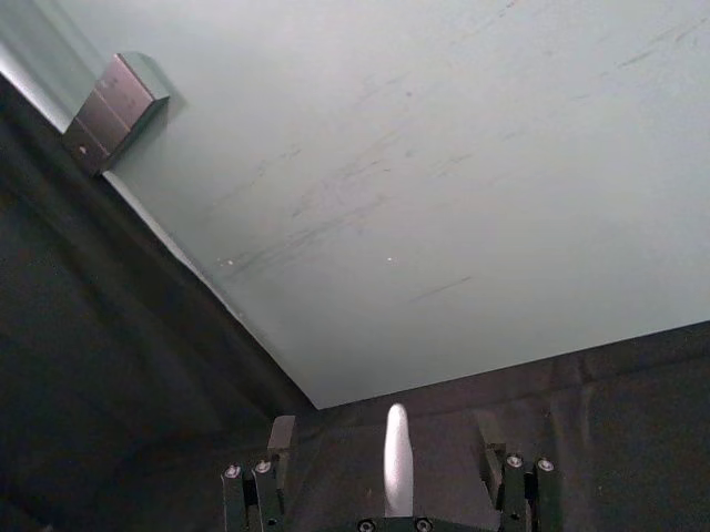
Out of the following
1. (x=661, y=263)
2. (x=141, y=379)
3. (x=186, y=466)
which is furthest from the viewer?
(x=141, y=379)

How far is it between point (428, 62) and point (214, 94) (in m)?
0.35

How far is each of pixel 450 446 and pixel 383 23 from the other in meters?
0.51

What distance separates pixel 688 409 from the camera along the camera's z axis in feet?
0.91

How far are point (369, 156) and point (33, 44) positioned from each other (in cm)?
64.2

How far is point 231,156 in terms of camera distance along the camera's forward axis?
0.76m

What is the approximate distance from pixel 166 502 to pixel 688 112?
2.730ft

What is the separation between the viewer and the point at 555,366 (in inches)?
14.60

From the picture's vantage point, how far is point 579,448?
11.87 inches

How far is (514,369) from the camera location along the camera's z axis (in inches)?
15.60

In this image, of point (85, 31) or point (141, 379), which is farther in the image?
point (141, 379)

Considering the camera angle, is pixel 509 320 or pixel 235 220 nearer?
pixel 509 320

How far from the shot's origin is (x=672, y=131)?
1.704ft

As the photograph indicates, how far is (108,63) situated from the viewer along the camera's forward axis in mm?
740

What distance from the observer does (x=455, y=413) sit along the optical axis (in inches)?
15.79

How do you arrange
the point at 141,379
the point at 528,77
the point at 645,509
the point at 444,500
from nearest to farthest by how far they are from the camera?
the point at 645,509, the point at 444,500, the point at 528,77, the point at 141,379

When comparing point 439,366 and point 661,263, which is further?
point 439,366

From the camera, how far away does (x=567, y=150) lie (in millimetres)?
570

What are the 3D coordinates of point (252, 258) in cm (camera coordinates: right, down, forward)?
(-20.4, -1.7, 87.4)

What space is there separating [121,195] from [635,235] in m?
0.92

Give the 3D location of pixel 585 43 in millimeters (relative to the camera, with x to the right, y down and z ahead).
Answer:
(268, -260, 503)

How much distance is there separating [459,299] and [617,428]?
1.512 feet

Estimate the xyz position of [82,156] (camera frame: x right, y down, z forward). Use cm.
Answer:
(-52.2, -21.2, 83.1)
